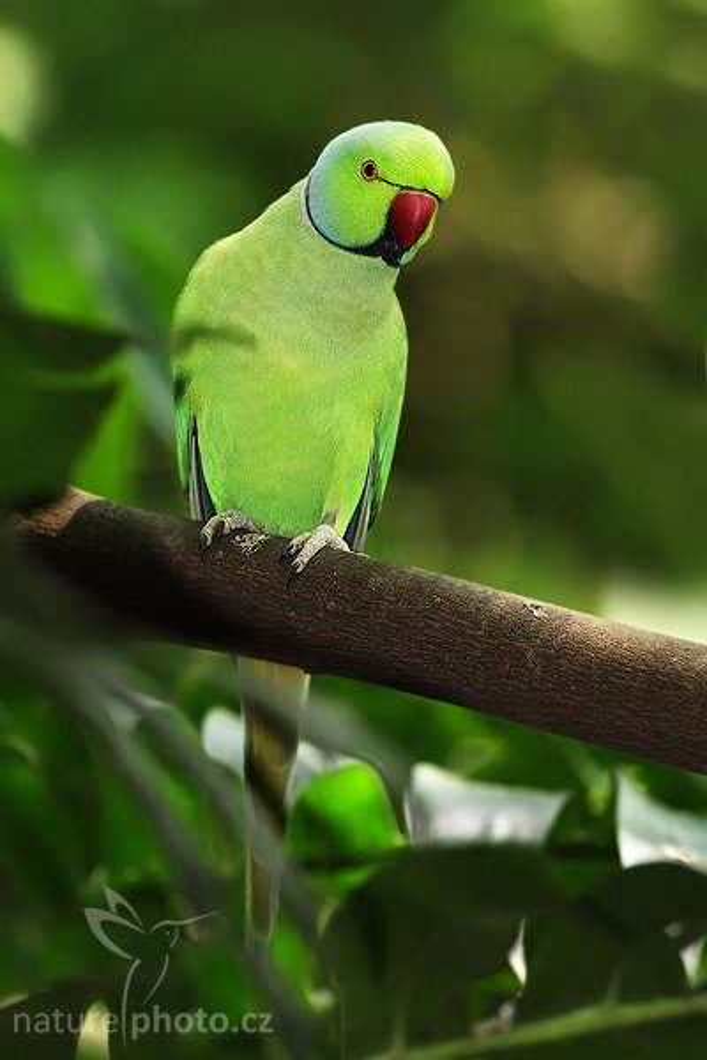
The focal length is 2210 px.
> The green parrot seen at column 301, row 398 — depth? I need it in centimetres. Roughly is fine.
Depth: 100cm.
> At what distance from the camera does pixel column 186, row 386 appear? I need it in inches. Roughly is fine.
Its depth is about 40in.
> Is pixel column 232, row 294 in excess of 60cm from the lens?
Yes
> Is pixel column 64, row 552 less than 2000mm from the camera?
Yes
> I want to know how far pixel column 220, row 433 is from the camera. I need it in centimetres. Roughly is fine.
Somewhere near 103cm.
